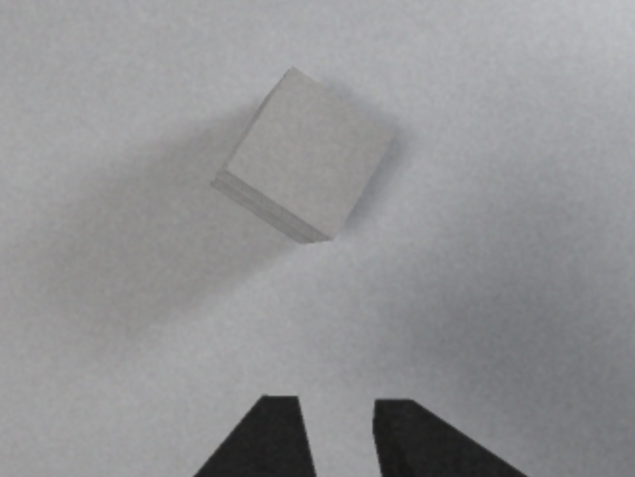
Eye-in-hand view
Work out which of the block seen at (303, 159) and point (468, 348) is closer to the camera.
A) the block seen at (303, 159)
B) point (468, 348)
A
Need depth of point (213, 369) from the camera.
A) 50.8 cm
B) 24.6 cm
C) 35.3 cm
B
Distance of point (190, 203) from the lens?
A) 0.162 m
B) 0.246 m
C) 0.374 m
B
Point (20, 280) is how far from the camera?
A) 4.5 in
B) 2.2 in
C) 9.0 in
C
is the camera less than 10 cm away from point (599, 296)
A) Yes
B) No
B
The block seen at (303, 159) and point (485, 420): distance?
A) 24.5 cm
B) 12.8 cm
B
